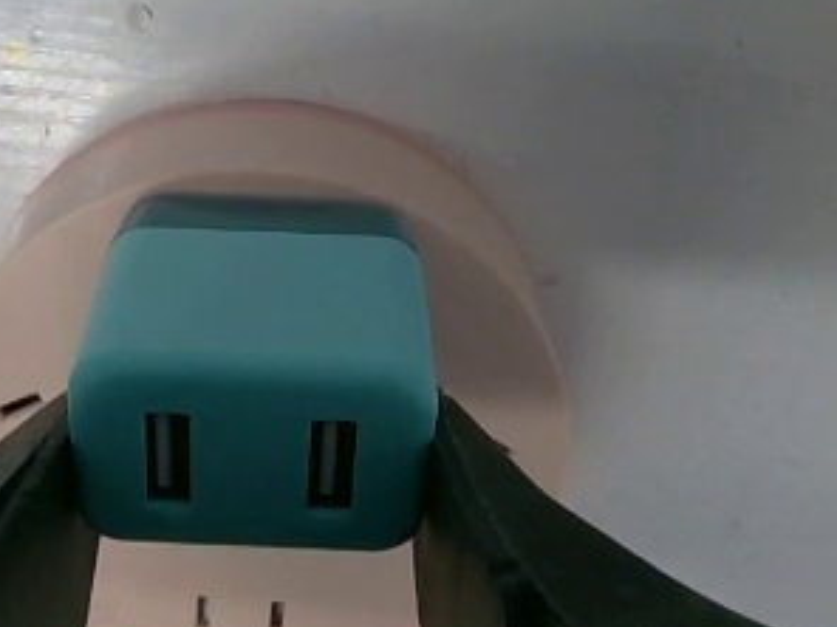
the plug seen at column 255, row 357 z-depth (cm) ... 12
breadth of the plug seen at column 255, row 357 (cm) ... 4
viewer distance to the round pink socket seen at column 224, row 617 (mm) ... 190
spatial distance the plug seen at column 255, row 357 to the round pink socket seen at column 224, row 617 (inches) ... 3
